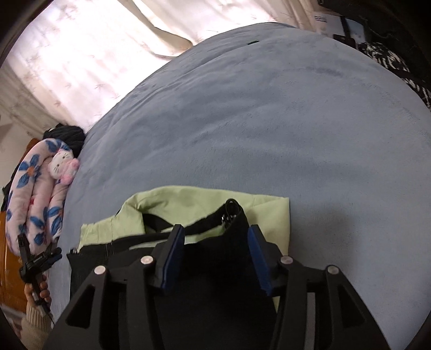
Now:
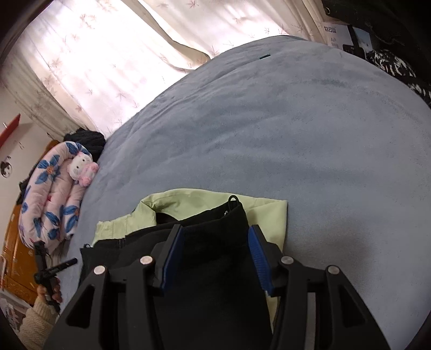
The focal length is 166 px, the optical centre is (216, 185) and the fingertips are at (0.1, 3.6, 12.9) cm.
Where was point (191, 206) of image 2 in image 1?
[182, 205]
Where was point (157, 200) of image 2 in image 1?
[143, 201]
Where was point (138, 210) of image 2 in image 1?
[123, 211]
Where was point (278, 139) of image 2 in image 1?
[274, 130]
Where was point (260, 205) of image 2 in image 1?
[260, 204]
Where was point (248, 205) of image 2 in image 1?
[246, 204]
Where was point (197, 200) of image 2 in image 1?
[187, 198]
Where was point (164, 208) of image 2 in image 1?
[150, 208]
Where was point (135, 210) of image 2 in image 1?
[120, 211]
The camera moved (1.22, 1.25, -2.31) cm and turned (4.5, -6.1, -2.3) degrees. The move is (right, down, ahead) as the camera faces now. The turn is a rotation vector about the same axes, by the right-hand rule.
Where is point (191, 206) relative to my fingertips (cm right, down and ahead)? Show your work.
Same point in image 1: (182, 205)
Lens distortion: small
With the camera's turn undone = (182, 205) rotated by (-4.5, 6.1, 2.3) degrees = (199, 217)
Disparity in y = 217 - 206 = 11 px
Pixels from centre = 217 - 185 = 32 px
Depth = (focal length · move down - pixels from centre · move ahead) / disparity = (166 · 1.25 - 32 · (-2.31)) / 11 = (207.5 - (-73.92)) / 11 = 281.42 / 11 = 25.6 cm
Right of the camera = (x - centre x) · depth / focal length = (191 - 216) · 25.6 / 166 = -3.9 cm
Down from the camera = (y - centre y) · depth / focal length = (206 - 185) · 25.6 / 166 = 3.2 cm
Offset = (right, down, depth) - fingertips = (-3.9, 3.2, 25.6) - (0.1, 3.6, 12.9) = (-4.0, -0.4, 12.7) cm
Would closing now pinch that exact spot? no
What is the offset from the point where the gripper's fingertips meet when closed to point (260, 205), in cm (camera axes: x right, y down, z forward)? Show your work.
Same point in image 1: (260, 204)
Lens distortion: small
With the camera's turn undone = (260, 204) rotated by (-4.5, 6.1, 2.3) degrees = (279, 220)
Disparity in x = 279 - 260 = 19 px
Pixels from centre = 279 - 216 = 63 px
Depth = (focal length · move right - pixels from centre · move ahead) / disparity = (166 · 1.22 - 63 · (-2.31)) / 19 = (202.52 - (-145.53)) / 19 = 348.05 / 19 = 18.3 cm
Right of the camera ≈ 5.1 cm
Down from the camera ≈ 2.3 cm
Offset = (right, down, depth) - fingertips = (5.1, 2.3, 18.3) - (0.1, 3.6, 12.9) = (5.0, -1.3, 5.4) cm
Would closing now pinch that exact spot? no
